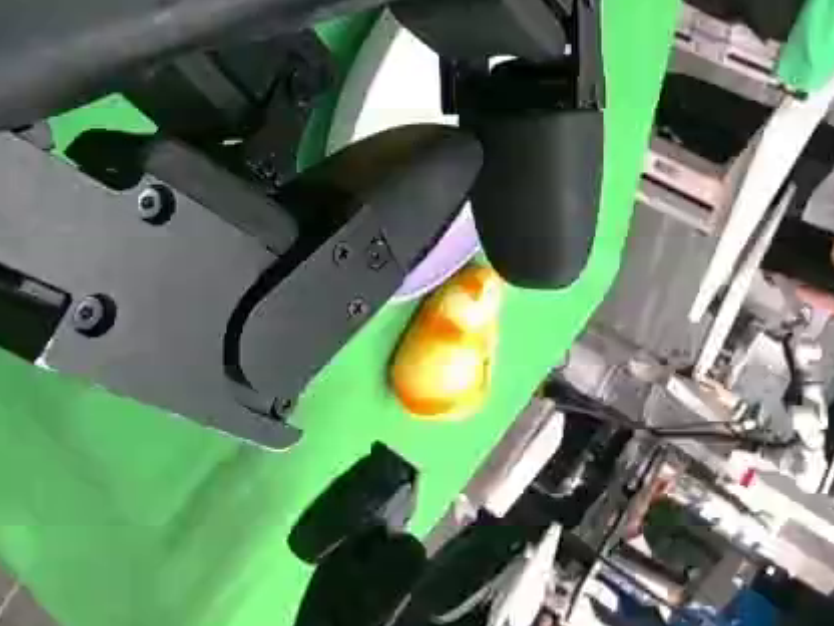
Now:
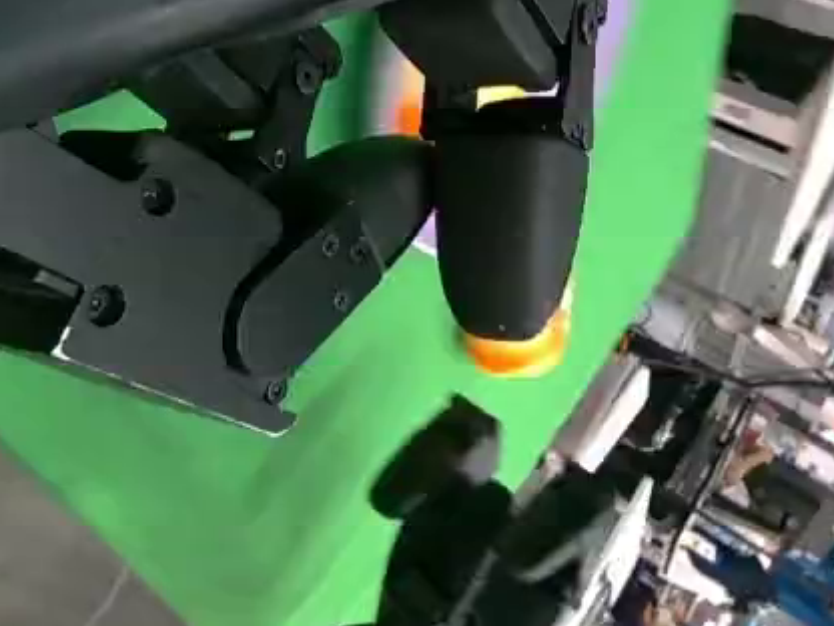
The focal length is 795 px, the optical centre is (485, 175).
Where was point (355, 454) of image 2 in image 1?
[278, 498]
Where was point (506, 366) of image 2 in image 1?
[432, 410]
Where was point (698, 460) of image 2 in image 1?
[606, 507]
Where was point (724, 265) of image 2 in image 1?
[643, 316]
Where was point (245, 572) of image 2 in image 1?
[154, 612]
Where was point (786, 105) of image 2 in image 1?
[712, 166]
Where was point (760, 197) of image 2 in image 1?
[681, 252]
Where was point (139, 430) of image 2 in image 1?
[66, 465]
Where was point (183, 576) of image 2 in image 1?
[92, 615]
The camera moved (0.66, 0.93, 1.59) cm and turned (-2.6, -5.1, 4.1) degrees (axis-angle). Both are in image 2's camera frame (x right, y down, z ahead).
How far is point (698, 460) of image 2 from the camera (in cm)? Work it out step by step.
In image 1: (606, 507)
Lens distortion: small
Without the rotation = (606, 507) rotated by (2.6, 5.1, -4.1) degrees = (699, 459)
Shift in x = 699 − 698 = 1 px, too small to triangulate
Depth by eye ≈ 300.1 cm
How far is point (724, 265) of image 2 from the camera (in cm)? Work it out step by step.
In image 1: (643, 316)
Lens distortion: small
Without the rotation = (643, 316) rotated by (2.6, 5.1, -4.1) degrees = (725, 267)
Shift in y = 267 − 265 = 2 px, too small to triangulate
Depth by eye ≈ 321.3 cm
